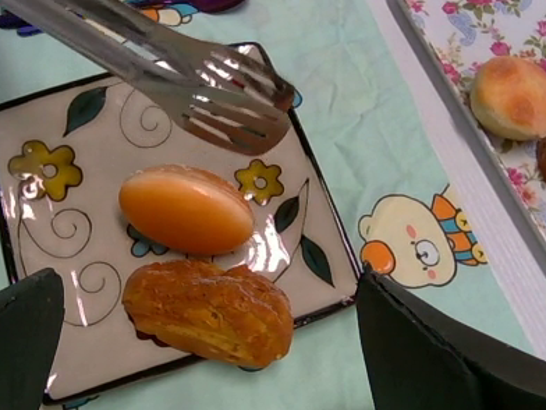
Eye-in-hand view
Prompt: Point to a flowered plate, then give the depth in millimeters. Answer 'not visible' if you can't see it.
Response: [10, 159], 360 millimeters

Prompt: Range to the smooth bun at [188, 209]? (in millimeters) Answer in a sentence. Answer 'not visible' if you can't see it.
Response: It's 324 millimeters away.

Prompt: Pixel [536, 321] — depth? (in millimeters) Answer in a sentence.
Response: I'd say 375 millimeters.

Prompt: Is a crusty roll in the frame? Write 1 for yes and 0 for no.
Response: 1

